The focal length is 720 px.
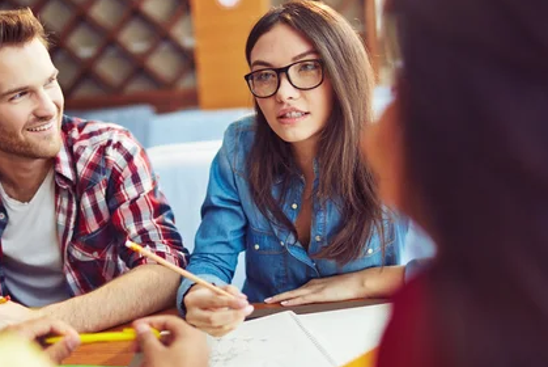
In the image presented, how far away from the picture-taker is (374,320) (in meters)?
0.67

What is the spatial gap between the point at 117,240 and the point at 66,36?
2.10 meters

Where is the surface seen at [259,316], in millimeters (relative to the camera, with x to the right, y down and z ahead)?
(-14, 131, 708)

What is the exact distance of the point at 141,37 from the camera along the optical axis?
2.87m

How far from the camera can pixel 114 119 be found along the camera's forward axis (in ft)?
7.58

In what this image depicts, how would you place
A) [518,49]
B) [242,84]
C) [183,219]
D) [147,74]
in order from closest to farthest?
[518,49]
[183,219]
[242,84]
[147,74]

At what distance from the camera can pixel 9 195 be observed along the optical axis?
966 millimetres

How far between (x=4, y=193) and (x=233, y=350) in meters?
0.49

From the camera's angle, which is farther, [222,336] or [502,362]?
[222,336]

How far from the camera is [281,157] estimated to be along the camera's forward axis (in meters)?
0.91

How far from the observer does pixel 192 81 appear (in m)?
2.85

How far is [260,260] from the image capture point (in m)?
0.91

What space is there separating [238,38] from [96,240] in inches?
57.7

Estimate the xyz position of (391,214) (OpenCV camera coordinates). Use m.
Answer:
(0.14, 0.04, 0.87)

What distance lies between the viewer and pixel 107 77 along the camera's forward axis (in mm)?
2859

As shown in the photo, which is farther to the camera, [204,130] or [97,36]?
[97,36]

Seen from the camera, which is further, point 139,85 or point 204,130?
point 139,85

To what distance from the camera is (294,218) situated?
2.95ft

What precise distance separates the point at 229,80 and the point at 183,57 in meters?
0.54

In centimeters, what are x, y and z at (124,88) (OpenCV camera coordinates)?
(-60, -38, 287)

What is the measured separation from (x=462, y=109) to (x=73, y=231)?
2.43 feet

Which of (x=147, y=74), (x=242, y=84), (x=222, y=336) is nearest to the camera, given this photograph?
(x=222, y=336)

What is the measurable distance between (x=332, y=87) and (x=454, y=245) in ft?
1.95
